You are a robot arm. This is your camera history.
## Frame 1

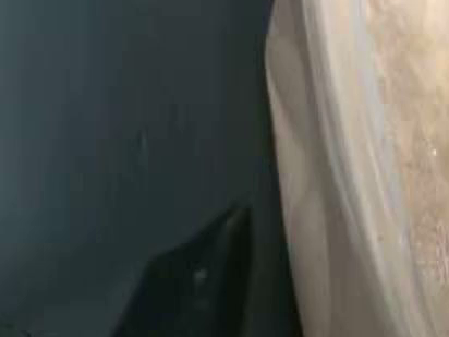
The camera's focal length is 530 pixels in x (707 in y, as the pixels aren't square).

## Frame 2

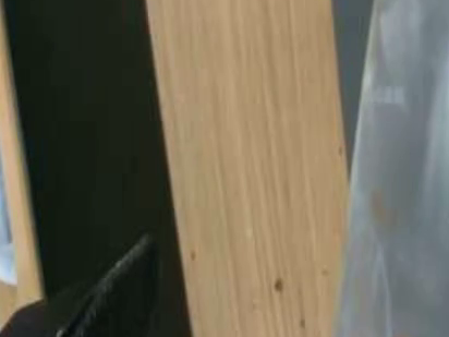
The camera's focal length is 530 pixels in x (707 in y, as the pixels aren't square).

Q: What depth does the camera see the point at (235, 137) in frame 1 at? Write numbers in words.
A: one hundred seventy-three millimetres
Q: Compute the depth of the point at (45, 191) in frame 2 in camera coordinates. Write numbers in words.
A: two hundred ninety-seven millimetres
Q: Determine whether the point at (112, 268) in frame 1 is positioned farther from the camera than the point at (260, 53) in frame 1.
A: nope
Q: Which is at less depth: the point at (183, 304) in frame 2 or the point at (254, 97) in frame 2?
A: the point at (254, 97) in frame 2
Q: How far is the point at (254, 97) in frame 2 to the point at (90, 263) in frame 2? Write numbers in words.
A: one hundred fifteen millimetres
